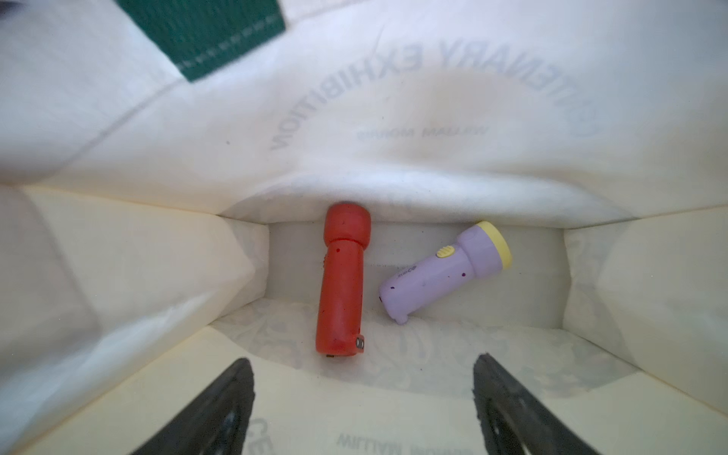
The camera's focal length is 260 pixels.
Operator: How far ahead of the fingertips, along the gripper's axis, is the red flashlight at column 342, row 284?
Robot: ~10.8 centimeters
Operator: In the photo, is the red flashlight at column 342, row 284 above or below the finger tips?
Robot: above
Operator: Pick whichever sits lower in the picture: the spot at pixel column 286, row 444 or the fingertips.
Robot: the spot at pixel column 286, row 444
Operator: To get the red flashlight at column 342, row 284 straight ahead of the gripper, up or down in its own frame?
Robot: down
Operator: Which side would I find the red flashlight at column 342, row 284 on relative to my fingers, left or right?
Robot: left
